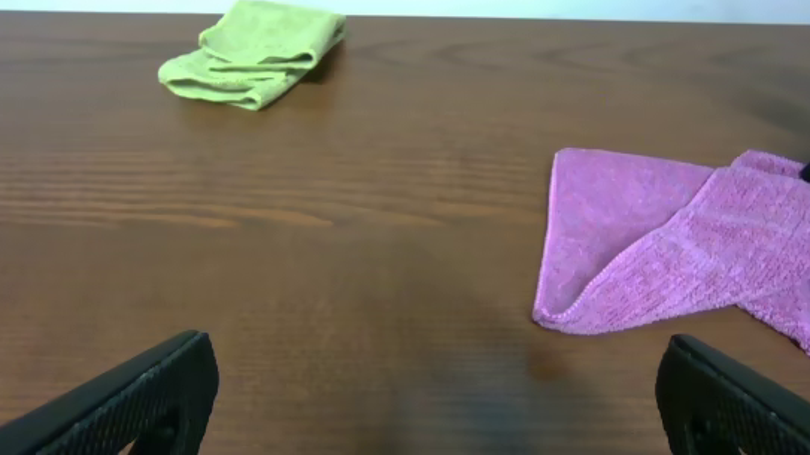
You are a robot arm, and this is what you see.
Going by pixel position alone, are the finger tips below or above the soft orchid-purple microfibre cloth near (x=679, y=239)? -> Below.
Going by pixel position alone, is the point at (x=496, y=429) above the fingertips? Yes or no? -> No.
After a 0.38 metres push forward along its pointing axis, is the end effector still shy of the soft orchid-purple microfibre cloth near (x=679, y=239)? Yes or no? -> No.
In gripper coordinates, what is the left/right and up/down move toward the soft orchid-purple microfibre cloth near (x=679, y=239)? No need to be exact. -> Right 0.17 metres, then down 0.10 metres.
